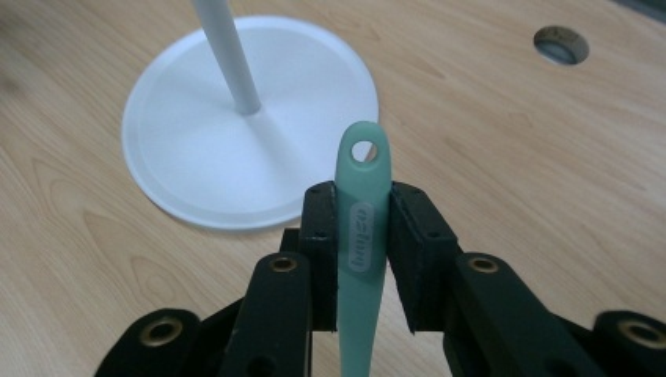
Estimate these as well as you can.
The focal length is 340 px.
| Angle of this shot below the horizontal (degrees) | 67 |
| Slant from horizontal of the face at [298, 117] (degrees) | 1 |
